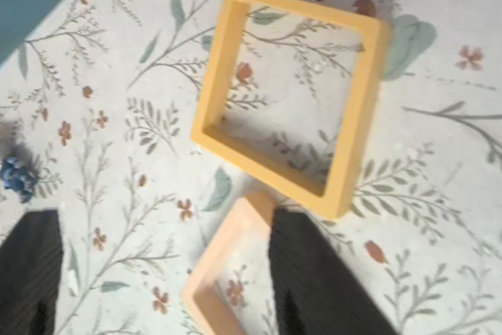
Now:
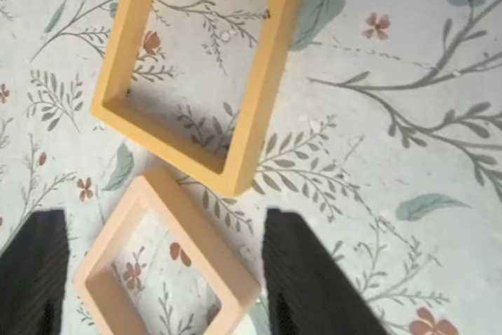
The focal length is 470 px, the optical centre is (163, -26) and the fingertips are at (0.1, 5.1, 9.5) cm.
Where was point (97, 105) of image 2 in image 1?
[196, 131]
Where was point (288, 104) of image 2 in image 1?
[383, 131]
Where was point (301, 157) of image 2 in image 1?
[399, 182]
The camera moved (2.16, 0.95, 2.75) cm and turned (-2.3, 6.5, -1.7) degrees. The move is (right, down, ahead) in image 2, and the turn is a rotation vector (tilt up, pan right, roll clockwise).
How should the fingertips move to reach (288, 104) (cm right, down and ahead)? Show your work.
In image 1: (383, 131)
Lens distortion: small
With the camera's turn undone = (383, 131) rotated by (2.3, -6.5, 1.7) degrees = (315, 109)
Shift in x = 315 − 288 = 27 px
Pixels from centre = 315 − 163 = 152 px
Depth = (focal length × move right − pixels from centre × move ahead) ÷ shift = (470 × 2.16 − 152 × 2.75) ÷ 27 = (1015.2 − 418) ÷ 27 = 597.2 ÷ 27 = 22.1 cm
Right of the camera ≈ 5.8 cm
Down from the camera ≈ 5.7 cm
Offset = (right, down, depth) − fingertips = (5.8, 5.7, 22.1) − (0.1, 5.1, 9.5) = (5.7, 0.6, 12.6) cm
Between the fingers? no
